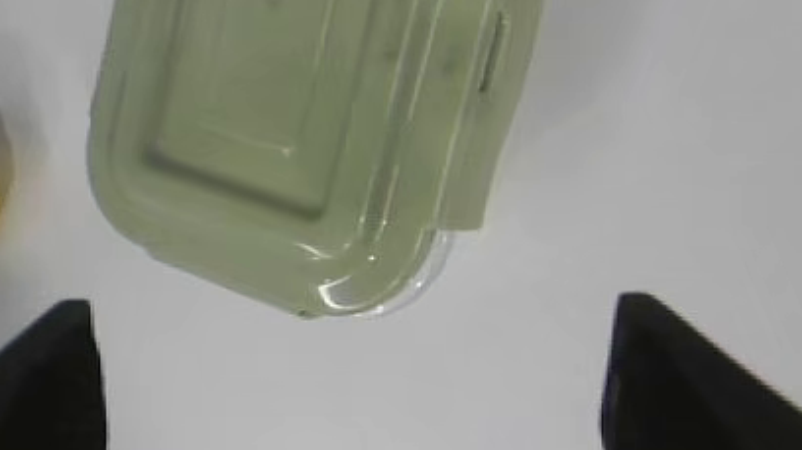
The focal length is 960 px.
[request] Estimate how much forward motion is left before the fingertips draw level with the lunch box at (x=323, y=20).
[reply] 114 mm
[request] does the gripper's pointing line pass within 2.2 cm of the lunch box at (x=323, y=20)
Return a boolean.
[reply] true
